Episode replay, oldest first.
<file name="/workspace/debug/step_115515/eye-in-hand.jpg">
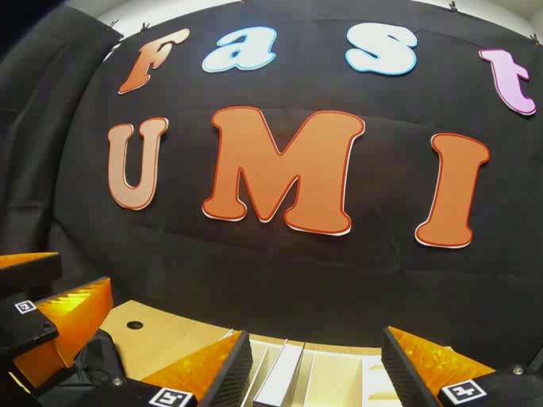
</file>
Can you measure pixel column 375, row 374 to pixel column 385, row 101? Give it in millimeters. ~614 mm
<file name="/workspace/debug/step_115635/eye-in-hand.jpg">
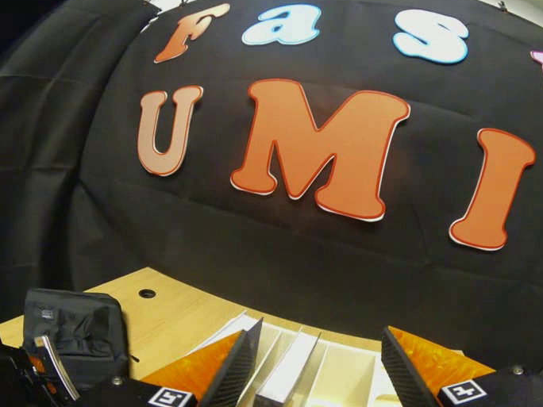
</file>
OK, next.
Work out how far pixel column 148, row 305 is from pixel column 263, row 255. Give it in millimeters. I get 380 mm.
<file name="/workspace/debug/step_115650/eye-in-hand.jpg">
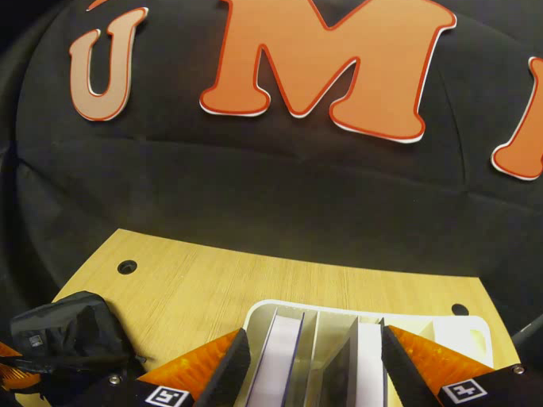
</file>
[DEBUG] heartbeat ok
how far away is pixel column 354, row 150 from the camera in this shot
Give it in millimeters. 395 mm from the camera.
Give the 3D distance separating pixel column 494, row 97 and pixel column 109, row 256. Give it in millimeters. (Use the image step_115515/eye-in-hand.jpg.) They're about 1332 mm apart.
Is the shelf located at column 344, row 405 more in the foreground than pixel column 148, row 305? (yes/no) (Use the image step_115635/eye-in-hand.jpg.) yes
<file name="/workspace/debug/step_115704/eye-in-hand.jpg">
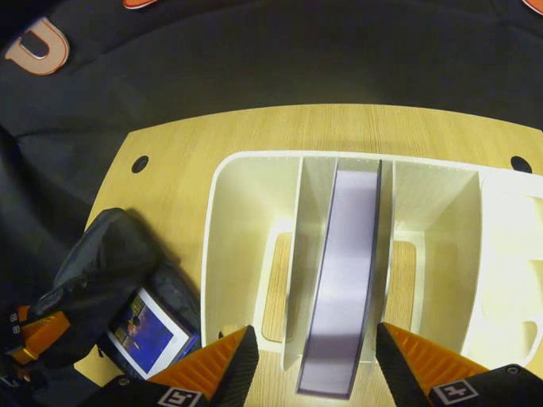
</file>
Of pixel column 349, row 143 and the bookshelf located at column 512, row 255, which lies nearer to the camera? It looks like the bookshelf located at column 512, row 255 is nearer.
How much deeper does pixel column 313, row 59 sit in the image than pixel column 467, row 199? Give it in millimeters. 174 mm more distance.
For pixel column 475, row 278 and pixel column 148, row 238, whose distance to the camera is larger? That would be pixel column 148, row 238.
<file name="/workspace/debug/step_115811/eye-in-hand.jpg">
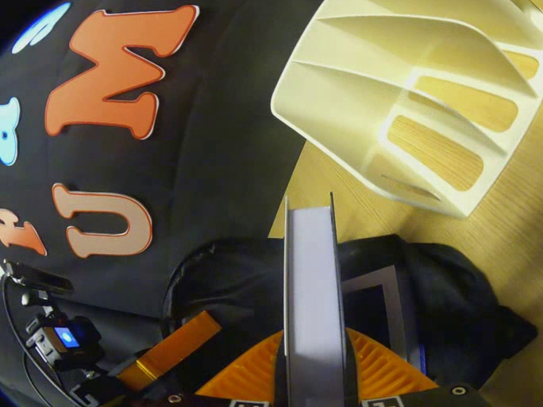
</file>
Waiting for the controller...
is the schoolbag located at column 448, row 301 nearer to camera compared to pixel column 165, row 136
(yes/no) yes
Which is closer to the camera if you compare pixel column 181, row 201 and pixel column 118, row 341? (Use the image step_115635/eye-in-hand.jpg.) Pixel column 118, row 341 is in front.
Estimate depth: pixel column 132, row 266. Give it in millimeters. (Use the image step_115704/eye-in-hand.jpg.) 331 mm from the camera.
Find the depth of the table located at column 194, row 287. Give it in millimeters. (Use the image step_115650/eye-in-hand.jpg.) Its depth is about 513 mm.
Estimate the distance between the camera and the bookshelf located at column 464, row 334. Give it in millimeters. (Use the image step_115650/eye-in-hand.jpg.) I'd estimate 215 mm.
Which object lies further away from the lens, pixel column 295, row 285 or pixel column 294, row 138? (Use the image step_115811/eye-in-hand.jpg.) It would be pixel column 294, row 138.
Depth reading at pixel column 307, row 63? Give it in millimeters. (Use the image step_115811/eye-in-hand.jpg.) I'd estimate 273 mm.
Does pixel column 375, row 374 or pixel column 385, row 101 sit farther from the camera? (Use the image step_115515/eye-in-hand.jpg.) Pixel column 385, row 101 is deeper.
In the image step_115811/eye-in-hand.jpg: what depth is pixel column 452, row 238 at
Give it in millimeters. About 218 mm from the camera.
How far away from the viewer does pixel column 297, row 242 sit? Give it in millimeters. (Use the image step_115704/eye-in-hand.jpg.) It's 211 mm away.
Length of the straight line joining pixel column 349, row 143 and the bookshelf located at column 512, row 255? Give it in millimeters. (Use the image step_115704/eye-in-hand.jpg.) My estimate is 337 mm.
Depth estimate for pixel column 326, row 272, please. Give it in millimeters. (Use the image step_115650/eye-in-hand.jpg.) 564 mm or so.
